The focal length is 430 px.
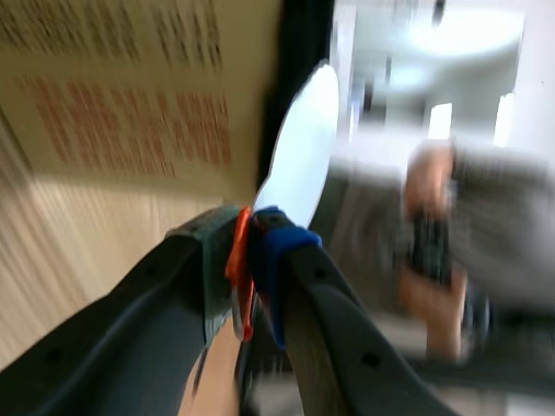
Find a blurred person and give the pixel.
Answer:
(478,235)

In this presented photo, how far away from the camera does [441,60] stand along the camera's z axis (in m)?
2.426

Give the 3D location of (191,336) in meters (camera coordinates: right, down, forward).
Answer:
(-0.018, 0.027, 0.090)

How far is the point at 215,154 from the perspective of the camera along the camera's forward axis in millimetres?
147

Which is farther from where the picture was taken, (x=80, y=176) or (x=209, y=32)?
(x=80, y=176)

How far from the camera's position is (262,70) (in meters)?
0.122

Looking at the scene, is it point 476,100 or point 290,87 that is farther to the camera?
point 476,100

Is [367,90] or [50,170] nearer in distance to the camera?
[50,170]

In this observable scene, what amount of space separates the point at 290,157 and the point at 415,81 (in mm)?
2579

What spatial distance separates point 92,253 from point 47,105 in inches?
3.75

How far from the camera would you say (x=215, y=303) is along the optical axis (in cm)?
10.2

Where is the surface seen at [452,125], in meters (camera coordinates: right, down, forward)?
(1.039, -0.491, 2.506)

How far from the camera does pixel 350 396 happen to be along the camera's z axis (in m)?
0.058

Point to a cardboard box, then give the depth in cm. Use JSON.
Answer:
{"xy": [118, 49], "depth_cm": 12.7}

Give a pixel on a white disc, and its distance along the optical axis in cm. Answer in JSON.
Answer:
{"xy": [303, 152], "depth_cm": 15.3}

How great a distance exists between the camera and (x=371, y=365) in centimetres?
6.4

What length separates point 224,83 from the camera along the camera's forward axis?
128 mm

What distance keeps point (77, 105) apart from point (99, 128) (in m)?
0.010

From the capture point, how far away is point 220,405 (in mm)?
583
